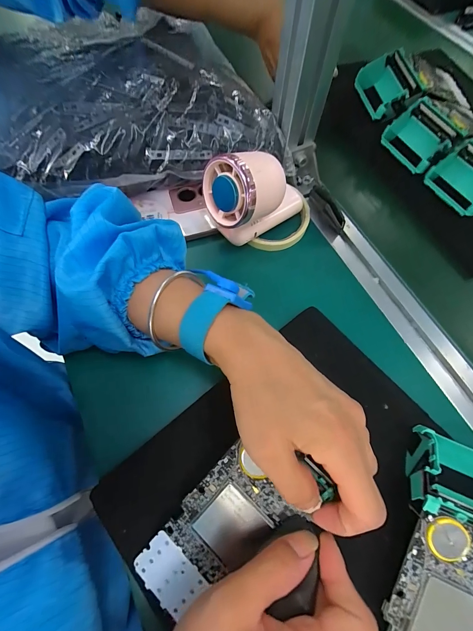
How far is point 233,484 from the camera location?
0.193m

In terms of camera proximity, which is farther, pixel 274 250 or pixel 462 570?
pixel 274 250

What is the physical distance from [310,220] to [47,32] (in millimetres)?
423

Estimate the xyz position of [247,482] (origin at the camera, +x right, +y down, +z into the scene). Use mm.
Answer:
(7, 112, 191)

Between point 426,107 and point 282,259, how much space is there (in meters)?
0.266

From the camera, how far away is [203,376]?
0.854ft

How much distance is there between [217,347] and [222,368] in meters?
0.014

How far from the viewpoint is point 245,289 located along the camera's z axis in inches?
8.54

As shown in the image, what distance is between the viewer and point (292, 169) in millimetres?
335

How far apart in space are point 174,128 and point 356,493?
34.0 cm

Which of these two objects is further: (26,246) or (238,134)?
(238,134)

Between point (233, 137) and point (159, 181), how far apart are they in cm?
9.2

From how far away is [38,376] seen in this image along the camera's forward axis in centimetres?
22.7

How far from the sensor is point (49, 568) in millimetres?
160

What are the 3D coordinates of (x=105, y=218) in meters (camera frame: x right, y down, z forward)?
(-0.085, -0.063, 0.189)

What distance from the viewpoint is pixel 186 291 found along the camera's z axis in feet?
0.703

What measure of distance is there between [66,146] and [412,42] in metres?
0.638

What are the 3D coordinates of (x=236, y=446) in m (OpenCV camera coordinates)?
(0.000, 0.090, 0.196)

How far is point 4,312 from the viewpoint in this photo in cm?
20.7

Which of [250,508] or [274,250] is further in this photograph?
[274,250]

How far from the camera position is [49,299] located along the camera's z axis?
0.217 meters
